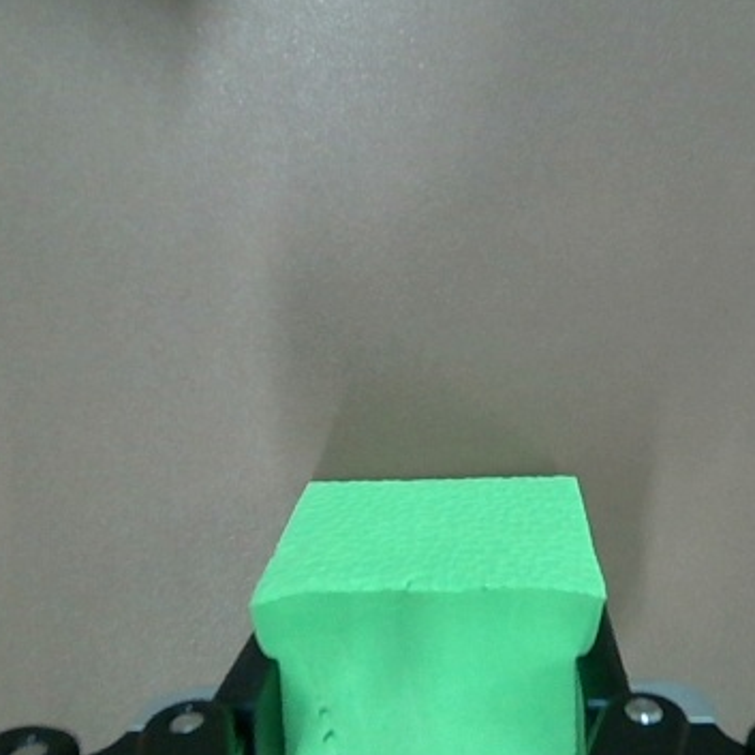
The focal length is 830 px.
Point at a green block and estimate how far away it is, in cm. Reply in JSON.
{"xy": [426, 610], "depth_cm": 12.5}
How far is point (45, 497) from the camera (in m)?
0.19
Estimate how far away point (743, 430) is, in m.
0.19
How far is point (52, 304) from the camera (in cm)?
18.3
